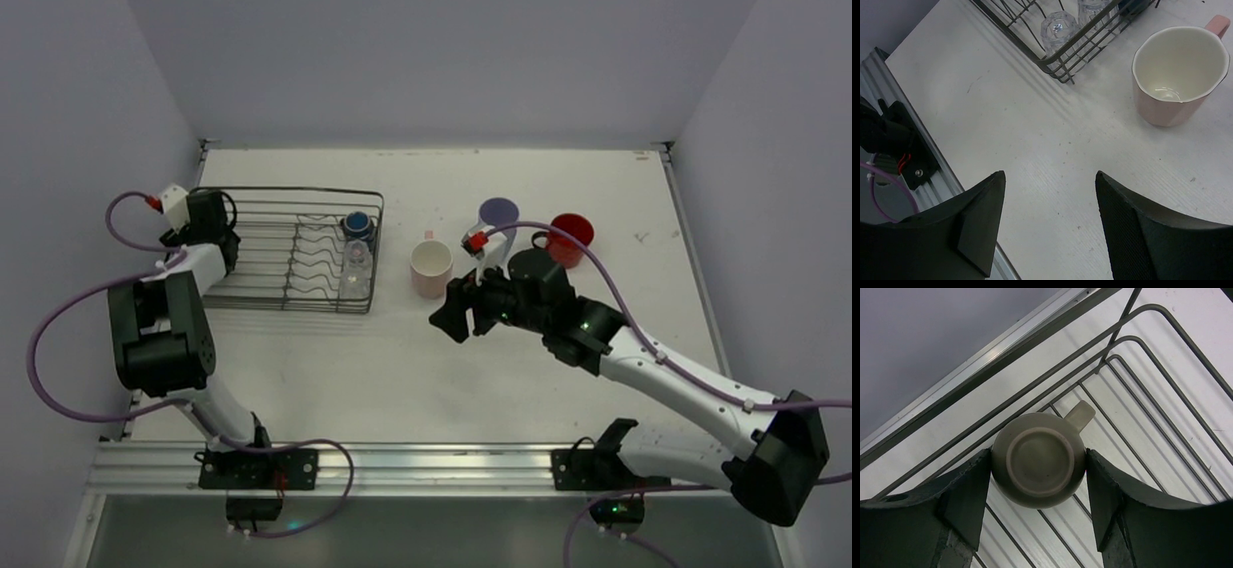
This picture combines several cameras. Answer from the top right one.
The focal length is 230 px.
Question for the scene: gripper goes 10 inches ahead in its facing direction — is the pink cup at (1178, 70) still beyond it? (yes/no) No.
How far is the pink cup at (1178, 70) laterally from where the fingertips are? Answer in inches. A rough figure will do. Measured left/right from the fingertips, the pink cup at (1178, 70) sits 6 inches to the right.
